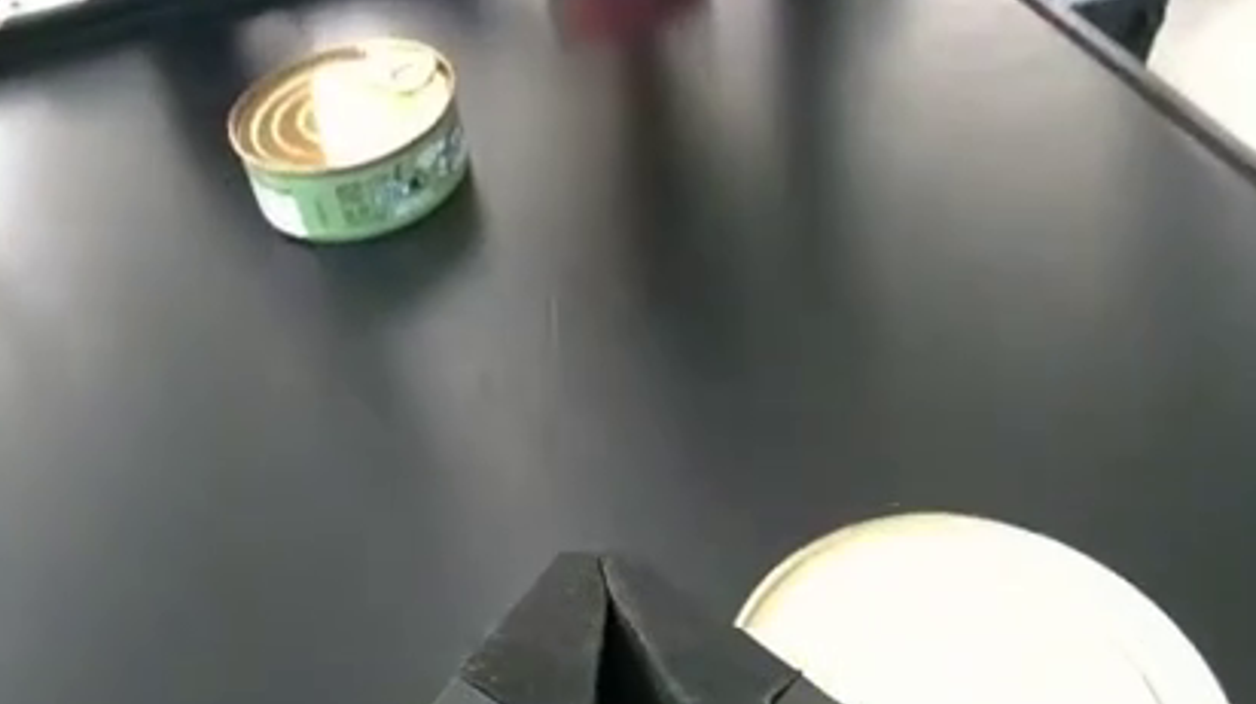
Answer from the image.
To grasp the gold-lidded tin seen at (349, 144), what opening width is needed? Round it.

3 inches

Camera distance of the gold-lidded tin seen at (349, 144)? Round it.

14 inches

